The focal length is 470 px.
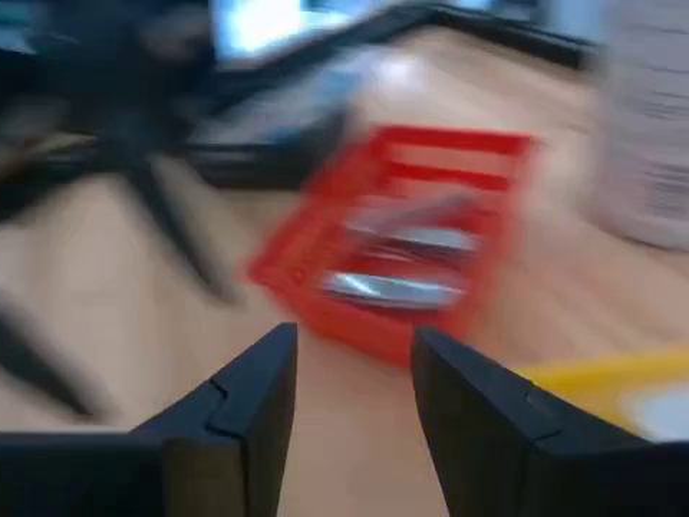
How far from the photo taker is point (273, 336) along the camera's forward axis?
9.5 centimetres

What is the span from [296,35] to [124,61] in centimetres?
58.7

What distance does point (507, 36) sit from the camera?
1.590 ft

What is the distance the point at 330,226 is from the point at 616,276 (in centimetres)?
16.1

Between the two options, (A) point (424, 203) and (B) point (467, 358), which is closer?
(B) point (467, 358)

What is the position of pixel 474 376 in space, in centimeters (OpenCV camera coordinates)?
(2.2, 2.0, 7.9)

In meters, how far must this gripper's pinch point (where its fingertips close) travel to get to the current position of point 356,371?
0.145

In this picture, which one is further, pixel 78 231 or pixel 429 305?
pixel 78 231

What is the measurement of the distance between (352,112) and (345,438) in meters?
0.271

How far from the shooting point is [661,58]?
20.6cm

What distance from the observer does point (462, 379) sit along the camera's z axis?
0.079 metres

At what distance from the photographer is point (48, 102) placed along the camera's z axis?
5.18 inches

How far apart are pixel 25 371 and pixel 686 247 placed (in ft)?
0.973

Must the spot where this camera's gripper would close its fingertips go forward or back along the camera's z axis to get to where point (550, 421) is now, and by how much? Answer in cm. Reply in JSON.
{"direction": "back", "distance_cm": 4.5}

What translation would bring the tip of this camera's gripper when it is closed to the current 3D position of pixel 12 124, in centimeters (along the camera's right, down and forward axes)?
(-9.9, -5.7, 1.7)

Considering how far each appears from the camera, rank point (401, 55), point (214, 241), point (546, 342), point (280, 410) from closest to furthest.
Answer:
1. point (280, 410)
2. point (546, 342)
3. point (214, 241)
4. point (401, 55)

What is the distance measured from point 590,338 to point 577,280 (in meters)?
0.038

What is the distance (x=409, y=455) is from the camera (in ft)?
0.691

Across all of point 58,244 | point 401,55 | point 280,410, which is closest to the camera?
point 280,410

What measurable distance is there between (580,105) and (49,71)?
381 millimetres

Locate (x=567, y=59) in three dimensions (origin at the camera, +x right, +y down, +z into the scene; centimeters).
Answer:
(20.1, -17.9, 43.0)

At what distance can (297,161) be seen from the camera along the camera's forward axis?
0.358 m

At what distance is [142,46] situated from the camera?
0.419 feet

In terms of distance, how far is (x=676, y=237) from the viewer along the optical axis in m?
0.252

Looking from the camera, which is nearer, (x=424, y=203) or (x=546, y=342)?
(x=546, y=342)

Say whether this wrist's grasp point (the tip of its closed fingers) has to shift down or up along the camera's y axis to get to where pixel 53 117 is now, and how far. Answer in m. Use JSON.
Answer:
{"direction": "up", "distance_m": 0.061}

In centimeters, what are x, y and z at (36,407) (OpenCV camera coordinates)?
(-19.4, 9.3, 28.0)
